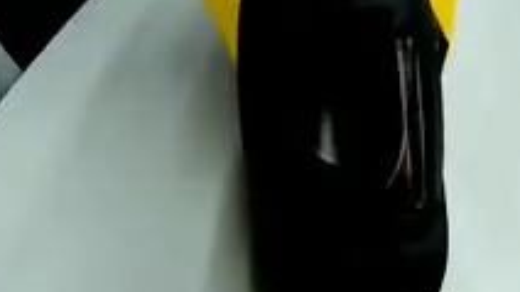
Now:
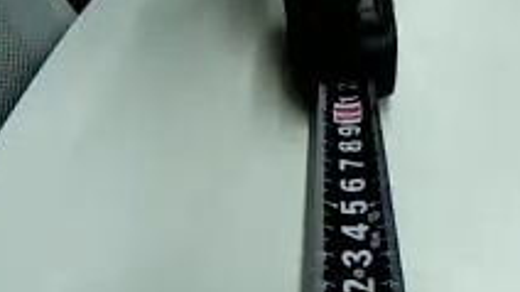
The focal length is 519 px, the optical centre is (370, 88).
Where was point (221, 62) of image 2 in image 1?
[176, 191]
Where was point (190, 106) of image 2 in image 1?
[124, 268]
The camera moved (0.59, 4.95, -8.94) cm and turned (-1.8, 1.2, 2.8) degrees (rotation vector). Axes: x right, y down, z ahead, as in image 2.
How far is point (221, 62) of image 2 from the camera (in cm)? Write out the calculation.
Same point in image 1: (176, 191)
Lens distortion: too large to triangulate
Depth by eye ≈ 26.7 cm
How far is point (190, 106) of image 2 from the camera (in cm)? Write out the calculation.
Same point in image 1: (124, 268)
Lens distortion: too large to triangulate
Depth by eye ≈ 23.8 cm
